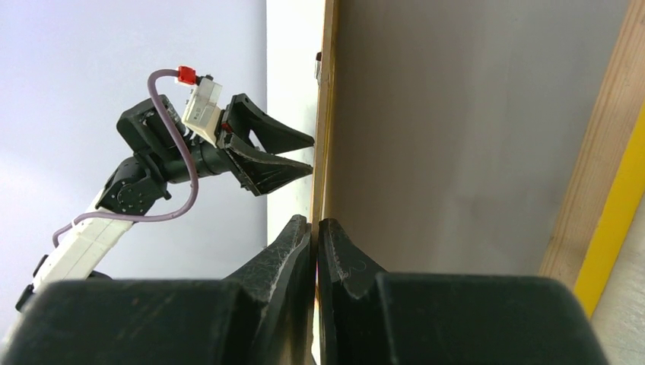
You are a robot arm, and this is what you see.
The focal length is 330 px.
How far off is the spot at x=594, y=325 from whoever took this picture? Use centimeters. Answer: The camera is 14.2cm from the spot at x=594, y=325.
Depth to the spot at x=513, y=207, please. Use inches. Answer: I'd say 7.0in.
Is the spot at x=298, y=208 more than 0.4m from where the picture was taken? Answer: Yep.
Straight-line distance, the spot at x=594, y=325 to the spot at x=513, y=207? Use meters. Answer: Around 0.062m, point to point.
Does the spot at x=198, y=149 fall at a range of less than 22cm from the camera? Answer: Nope.
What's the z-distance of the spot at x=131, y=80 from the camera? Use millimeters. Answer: About 772mm.
